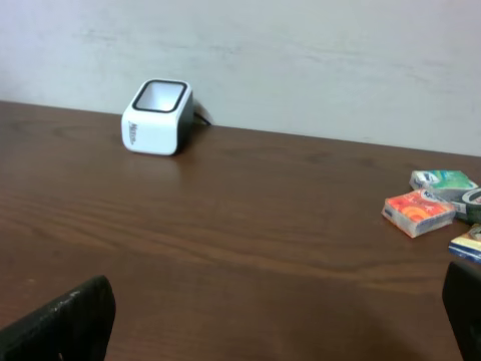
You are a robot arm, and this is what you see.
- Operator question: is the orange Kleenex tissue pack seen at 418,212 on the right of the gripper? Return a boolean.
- true
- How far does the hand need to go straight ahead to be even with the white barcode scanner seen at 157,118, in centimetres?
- 40.2 cm
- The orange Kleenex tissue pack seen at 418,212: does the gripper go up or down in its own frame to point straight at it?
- down
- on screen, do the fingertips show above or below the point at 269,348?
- above
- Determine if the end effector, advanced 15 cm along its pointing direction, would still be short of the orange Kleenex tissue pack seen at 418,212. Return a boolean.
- true
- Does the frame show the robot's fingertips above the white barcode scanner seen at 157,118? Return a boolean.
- false
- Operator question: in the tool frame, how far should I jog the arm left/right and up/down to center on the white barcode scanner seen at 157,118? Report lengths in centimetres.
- left 16.9 cm, then down 4.7 cm
